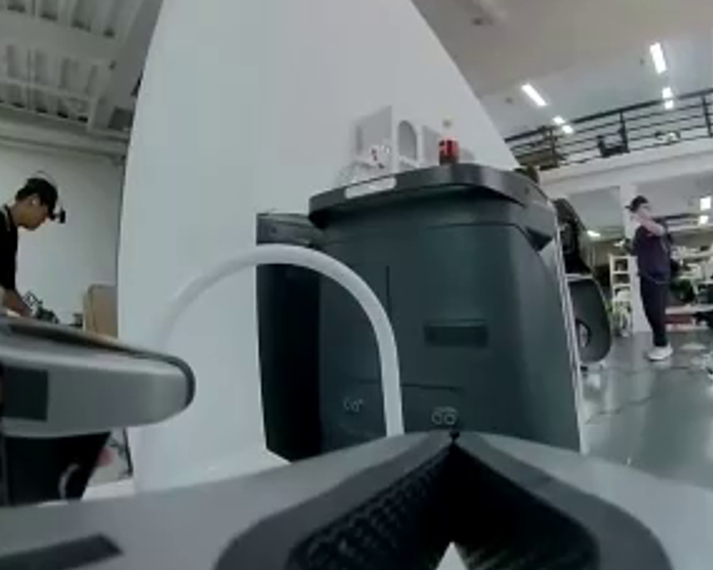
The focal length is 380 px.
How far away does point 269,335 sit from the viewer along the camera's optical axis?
1.145 meters

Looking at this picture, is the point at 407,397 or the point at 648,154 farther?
the point at 648,154

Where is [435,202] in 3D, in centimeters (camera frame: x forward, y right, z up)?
(72.5, 15.2, 16.4)

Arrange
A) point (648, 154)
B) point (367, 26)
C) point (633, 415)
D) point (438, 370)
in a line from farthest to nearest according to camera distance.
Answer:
point (648, 154), point (367, 26), point (633, 415), point (438, 370)

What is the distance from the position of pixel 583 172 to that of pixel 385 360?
5690mm

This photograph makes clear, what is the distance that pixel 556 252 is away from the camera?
2.517 feet

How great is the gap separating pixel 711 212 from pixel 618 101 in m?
2.242

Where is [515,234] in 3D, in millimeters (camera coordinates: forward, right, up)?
(679, 304, 96)

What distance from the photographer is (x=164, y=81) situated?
67.2 cm

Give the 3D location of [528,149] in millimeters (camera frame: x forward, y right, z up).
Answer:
(5397, 2694, 2198)

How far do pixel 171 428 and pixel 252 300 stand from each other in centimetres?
28.7

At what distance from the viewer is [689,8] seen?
9.736 feet

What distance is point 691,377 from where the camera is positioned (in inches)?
80.72

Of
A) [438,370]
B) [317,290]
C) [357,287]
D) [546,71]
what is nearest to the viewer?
[357,287]

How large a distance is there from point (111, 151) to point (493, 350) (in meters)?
3.659

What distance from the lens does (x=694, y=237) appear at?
13.188ft

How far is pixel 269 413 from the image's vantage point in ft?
3.657

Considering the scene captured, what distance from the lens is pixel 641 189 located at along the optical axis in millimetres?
4189

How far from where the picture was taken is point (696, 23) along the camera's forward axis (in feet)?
9.811

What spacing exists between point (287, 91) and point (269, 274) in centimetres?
108.1

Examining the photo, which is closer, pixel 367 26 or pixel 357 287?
pixel 357 287

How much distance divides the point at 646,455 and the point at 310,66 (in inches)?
99.67

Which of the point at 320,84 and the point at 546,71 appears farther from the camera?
the point at 546,71
